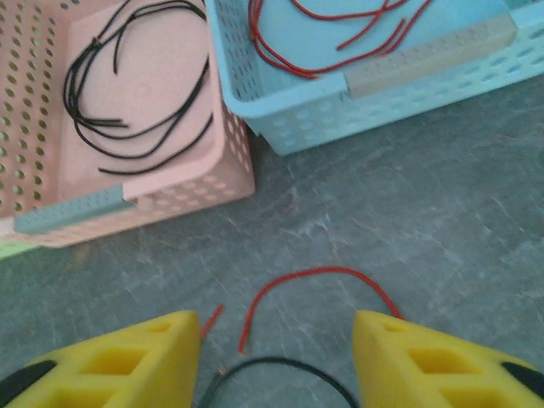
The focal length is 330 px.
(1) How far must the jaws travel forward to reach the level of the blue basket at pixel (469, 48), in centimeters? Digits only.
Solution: 10.4
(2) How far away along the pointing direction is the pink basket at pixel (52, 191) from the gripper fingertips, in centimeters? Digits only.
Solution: 20.9
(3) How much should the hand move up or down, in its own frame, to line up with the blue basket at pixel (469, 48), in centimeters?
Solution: up by 6.9
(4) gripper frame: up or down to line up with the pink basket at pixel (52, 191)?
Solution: down
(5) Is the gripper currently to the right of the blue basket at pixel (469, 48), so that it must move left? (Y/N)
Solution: N.
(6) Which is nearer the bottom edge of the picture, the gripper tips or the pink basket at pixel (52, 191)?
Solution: The gripper tips.
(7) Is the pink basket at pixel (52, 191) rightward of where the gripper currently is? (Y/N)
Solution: N.
